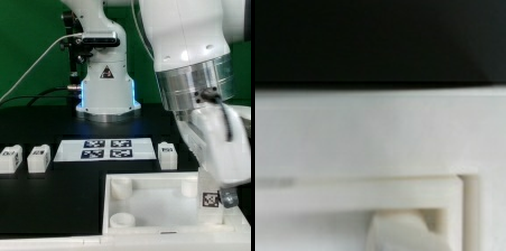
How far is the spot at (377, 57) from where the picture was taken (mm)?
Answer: 139 millimeters
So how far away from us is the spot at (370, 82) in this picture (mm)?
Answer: 139 millimeters
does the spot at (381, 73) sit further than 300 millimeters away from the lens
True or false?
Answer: false
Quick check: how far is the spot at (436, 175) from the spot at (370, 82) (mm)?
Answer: 45 millimeters
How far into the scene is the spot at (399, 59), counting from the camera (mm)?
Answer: 139 millimeters
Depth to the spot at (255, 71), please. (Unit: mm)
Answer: 137 millimeters
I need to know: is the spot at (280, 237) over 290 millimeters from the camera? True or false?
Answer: false
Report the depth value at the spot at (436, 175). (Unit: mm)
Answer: 113 millimeters
